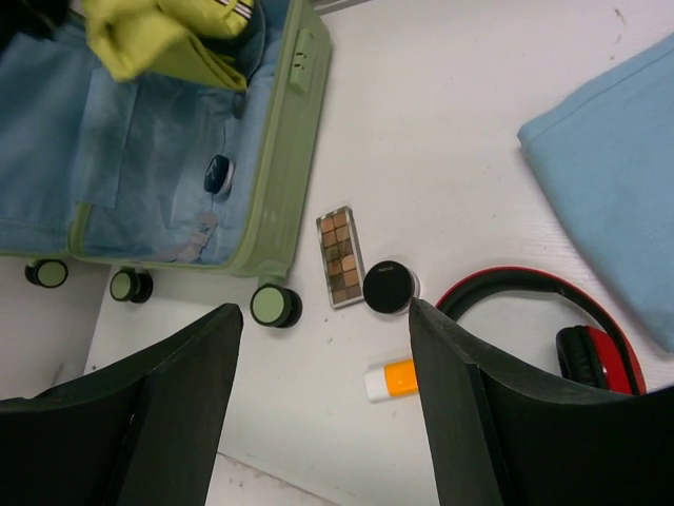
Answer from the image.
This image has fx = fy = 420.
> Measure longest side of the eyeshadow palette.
about 12.9 cm
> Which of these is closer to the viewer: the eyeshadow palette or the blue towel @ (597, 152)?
the blue towel
